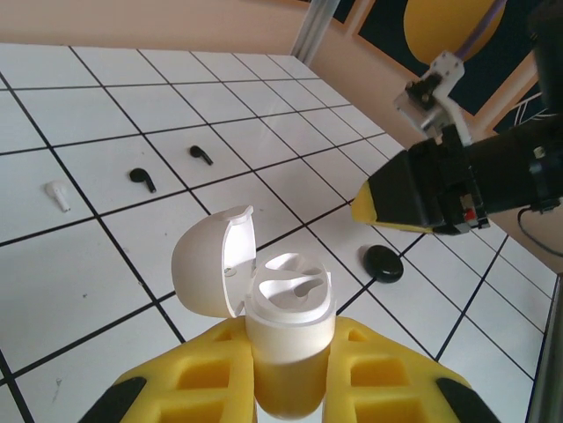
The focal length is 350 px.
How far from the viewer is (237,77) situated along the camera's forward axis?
62.0 cm

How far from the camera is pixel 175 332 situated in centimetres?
27.1

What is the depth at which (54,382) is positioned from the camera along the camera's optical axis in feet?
0.72

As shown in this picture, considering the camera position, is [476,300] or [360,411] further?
[476,300]

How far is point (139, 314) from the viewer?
0.27 m

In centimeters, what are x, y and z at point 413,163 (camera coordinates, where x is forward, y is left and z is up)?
(26.4, -10.1, 3.8)

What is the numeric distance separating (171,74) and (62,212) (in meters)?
0.32

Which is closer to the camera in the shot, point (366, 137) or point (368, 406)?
point (368, 406)

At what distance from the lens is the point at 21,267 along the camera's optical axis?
258mm

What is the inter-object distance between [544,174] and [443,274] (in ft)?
0.86

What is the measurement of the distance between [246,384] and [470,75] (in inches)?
29.74

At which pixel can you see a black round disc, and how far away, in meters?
[384,262], 0.406 meters

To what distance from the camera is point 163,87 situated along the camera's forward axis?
19.78 inches

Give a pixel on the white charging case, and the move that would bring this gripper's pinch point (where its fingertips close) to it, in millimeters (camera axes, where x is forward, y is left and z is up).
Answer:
(288,309), offset (-19, -1, 13)

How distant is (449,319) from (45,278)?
41.1 cm

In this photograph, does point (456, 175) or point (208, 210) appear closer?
point (456, 175)

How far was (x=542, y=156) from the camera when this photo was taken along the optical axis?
22.7 centimetres

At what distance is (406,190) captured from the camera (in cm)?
26.1

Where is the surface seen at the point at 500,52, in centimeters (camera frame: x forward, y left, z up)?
(61.5, -39.5, 28.7)
